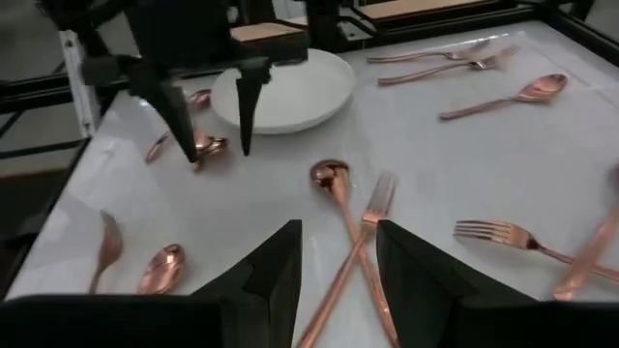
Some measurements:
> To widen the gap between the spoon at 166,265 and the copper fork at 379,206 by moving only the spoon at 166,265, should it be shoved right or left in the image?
left
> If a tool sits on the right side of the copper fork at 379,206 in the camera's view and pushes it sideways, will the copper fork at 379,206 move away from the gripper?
no
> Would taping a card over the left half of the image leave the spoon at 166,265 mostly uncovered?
no
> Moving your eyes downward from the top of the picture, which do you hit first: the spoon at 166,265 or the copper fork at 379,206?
the copper fork
